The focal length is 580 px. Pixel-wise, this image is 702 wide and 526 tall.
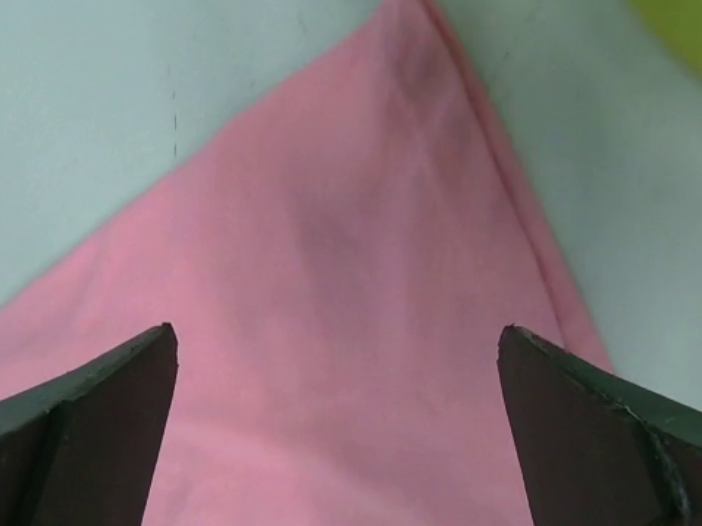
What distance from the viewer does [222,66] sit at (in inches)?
8.12

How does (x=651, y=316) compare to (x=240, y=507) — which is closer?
(x=651, y=316)

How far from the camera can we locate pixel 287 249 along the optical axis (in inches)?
8.19

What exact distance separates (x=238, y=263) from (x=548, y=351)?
0.430 ft

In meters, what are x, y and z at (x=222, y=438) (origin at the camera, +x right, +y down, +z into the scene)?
(-0.054, 0.073, 0.237)

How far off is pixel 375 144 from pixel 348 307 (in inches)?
2.22

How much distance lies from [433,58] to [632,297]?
9.1 cm

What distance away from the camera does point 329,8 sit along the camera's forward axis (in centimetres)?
18.5

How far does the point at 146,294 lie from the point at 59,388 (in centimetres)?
14.8

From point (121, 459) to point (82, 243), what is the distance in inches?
6.63

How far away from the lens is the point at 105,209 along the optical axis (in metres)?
0.24

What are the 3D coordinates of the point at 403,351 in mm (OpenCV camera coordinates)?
(18, 30, 195)

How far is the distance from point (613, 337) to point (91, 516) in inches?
5.56

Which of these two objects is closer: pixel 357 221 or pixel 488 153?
pixel 488 153

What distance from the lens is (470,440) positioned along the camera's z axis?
0.19 m

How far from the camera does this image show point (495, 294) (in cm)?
17.9

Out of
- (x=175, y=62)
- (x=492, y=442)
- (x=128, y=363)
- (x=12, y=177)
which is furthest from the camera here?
(x=12, y=177)

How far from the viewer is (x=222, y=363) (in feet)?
0.76

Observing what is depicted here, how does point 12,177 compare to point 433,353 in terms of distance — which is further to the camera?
point 12,177

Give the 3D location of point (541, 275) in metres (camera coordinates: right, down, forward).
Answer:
(0.057, 0.004, 0.172)

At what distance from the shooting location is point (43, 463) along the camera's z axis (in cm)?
8.2

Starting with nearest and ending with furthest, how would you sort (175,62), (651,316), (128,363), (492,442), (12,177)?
(128,363) → (651,316) → (492,442) → (175,62) → (12,177)

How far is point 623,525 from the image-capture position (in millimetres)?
84
